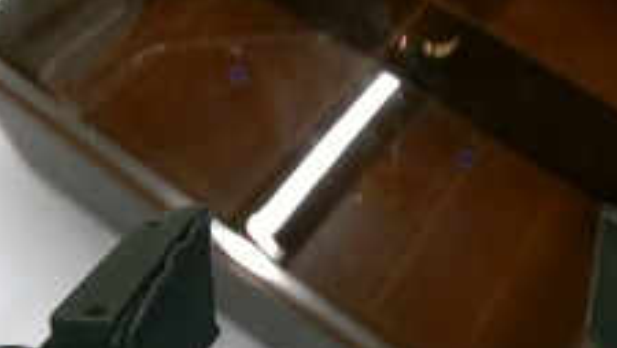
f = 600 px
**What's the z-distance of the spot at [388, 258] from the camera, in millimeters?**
218 mm

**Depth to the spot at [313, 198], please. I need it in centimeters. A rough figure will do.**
23 cm

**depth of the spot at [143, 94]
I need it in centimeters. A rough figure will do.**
25 cm

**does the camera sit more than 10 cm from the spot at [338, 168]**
yes

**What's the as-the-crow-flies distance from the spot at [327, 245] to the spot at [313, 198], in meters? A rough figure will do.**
0.02 m

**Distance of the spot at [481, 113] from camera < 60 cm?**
yes

